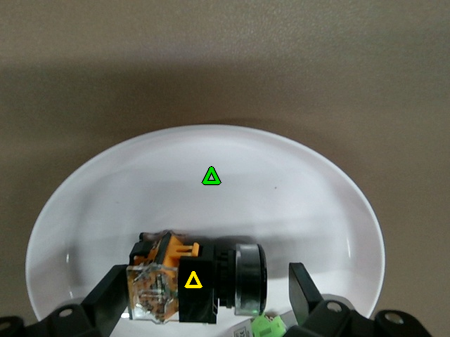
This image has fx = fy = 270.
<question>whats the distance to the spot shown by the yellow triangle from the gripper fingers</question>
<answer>Approximately 1.5 inches.</answer>
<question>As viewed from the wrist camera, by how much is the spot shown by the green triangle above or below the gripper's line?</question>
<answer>Up by 2.3 inches.</answer>
